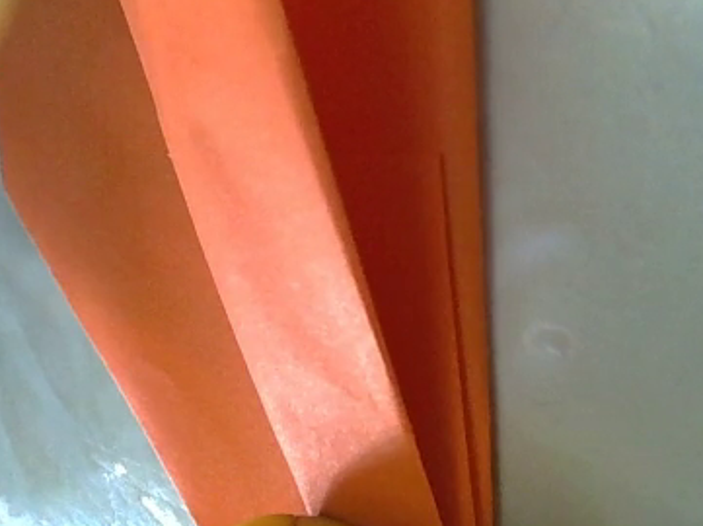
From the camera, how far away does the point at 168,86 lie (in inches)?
3.35

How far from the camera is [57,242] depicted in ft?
0.40

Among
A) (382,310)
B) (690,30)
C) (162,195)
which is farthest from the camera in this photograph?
(162,195)

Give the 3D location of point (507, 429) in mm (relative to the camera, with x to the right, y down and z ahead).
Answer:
(14, 15, 72)

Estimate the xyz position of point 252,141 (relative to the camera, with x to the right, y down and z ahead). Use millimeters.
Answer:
(-10, -13, 79)

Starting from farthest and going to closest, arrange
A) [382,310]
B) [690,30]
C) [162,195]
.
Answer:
[162,195], [382,310], [690,30]

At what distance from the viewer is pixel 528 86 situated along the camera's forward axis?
64 mm

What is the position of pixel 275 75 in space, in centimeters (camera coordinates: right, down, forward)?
(-0.7, -1.8, 7.4)

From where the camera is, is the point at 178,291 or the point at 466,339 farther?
the point at 178,291

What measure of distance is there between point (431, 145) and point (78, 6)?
0.195 feet

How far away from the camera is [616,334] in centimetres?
6.3

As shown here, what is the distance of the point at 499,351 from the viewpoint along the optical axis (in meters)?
0.07

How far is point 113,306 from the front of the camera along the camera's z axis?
0.378 feet

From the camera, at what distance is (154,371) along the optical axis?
111 millimetres

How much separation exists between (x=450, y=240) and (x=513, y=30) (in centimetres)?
1.9

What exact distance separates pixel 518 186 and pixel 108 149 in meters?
0.06

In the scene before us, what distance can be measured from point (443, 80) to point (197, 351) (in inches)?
2.11

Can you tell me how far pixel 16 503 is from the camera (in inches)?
6.55

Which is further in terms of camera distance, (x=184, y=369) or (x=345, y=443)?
(x=184, y=369)

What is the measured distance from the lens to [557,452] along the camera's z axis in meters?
0.07

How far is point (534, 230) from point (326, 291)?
0.073 feet
